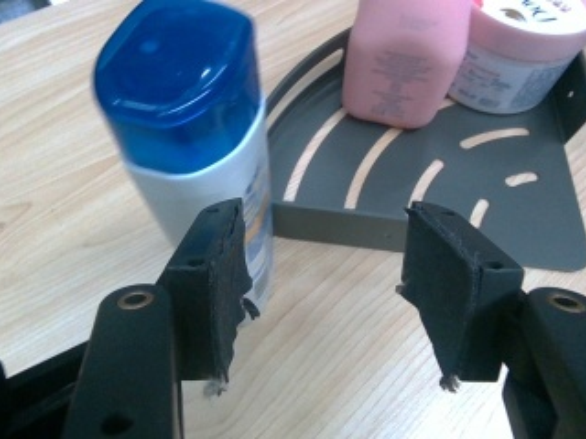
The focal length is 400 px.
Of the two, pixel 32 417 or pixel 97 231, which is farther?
pixel 97 231

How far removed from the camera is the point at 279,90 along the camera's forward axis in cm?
25.8

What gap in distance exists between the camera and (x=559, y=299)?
7.2cm

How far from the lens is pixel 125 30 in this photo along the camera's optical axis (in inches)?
3.61

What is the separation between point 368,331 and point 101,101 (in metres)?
0.186

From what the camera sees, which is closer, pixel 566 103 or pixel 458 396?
pixel 458 396

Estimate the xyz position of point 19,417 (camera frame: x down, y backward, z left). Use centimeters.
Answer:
(3.1, -6.1, 4.3)

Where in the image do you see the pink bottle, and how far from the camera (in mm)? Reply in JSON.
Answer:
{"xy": [405, 59], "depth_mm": 236}

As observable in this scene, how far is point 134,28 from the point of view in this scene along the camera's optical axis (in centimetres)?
9.2

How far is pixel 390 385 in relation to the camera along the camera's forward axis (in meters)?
0.211

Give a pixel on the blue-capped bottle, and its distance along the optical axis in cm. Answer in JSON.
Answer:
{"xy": [195, 138], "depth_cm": 9.0}

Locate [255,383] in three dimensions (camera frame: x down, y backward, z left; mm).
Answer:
(87, -211, 20)

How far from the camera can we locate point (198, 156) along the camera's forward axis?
95 millimetres

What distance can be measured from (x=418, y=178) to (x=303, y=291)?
11.3 cm

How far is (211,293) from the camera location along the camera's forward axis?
0.075 metres

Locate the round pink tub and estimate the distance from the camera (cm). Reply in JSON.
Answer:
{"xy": [533, 46], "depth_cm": 24.7}

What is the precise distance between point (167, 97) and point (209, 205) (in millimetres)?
27

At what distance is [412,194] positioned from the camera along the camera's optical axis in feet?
0.876

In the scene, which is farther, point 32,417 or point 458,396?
point 458,396

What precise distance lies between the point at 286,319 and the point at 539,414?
0.169 metres
